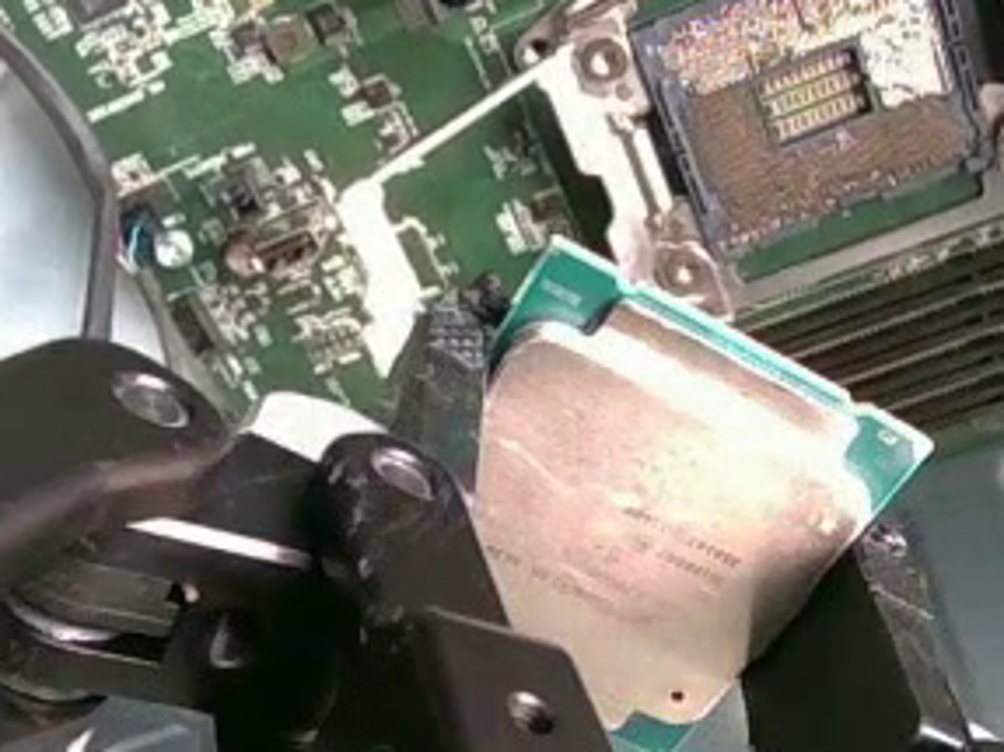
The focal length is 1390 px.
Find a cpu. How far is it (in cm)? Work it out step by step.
Location: (683, 491)
Edges: (495, 348), (798, 608)
Span in the image = √((798 − 495)² + (608 − 348)²) = 399 px
Physical span ≈ 4.2 cm
Distance from the camera = focal length × physical span ÷ span in the image = 1390 × 4.2 ÷ 399 = 14.6 cm
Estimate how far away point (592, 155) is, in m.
0.27
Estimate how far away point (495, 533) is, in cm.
14.4
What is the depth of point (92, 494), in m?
0.10
